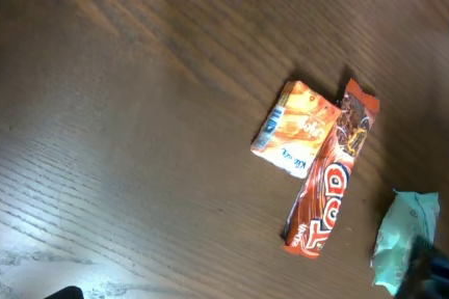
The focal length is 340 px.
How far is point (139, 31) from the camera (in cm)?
26.7
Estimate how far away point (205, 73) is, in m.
0.290
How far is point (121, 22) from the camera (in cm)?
26.2
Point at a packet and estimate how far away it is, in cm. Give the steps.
Location: (312, 217)
Edge pixels: (297, 253), (365, 94)
Size in the image = √((365 − 297)² + (253 − 94)²) = 173 px
Real size ≈ 16.8 cm
Distance = focal length × real size / size in the image = 340 × 16.8 / 173 = 33.0 cm
